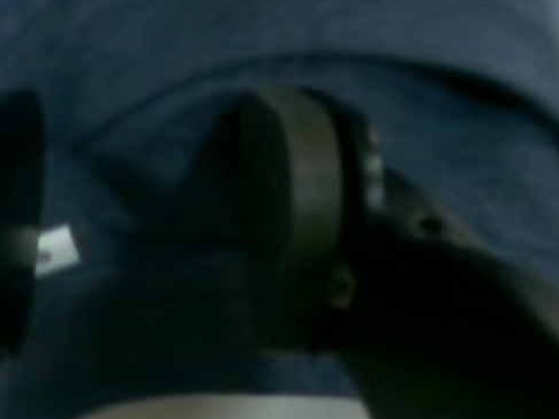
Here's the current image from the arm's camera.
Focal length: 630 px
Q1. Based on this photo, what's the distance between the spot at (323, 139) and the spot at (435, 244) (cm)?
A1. 2 centimetres

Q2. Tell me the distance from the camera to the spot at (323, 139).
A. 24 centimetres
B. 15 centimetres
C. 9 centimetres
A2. C.

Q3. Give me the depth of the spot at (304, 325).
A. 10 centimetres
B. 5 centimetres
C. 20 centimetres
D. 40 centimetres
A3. A.

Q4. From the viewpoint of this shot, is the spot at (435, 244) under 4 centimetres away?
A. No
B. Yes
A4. A.

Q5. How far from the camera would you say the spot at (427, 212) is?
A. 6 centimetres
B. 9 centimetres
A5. B.

